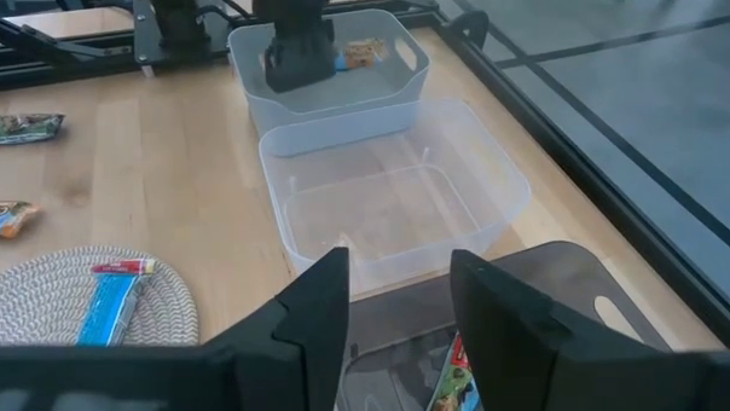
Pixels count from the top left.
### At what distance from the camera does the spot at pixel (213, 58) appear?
20.4 in.

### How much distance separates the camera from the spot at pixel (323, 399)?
3.0 in.

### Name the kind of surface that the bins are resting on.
A light wooden tabletop

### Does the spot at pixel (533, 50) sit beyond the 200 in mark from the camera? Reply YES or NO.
NO.

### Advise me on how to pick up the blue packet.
Grip it gently across its narrow width so the wrapper and contents aren't crushed.

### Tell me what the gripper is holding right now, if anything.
Nothing clearly in its grip

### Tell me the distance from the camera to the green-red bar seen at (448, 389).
10.2 in.

